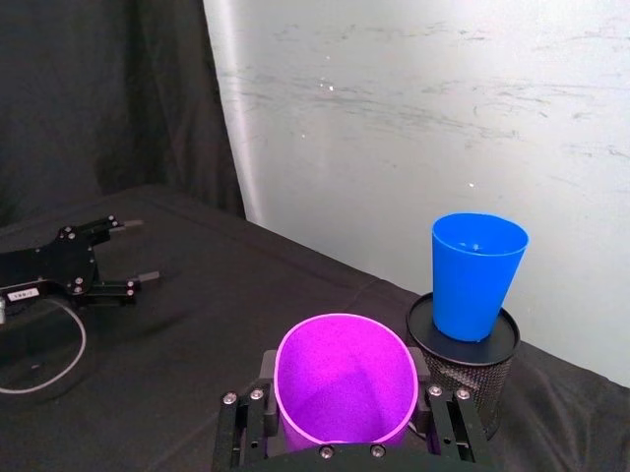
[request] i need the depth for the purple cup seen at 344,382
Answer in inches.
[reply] 6.7 inches
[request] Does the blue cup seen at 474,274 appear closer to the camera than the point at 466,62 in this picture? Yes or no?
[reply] yes
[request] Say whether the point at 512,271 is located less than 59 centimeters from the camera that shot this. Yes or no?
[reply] yes
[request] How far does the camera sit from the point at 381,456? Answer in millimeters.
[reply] 100 millimeters
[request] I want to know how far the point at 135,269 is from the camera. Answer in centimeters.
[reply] 55.6 centimeters
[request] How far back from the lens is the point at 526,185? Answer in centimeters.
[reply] 63.0 centimeters
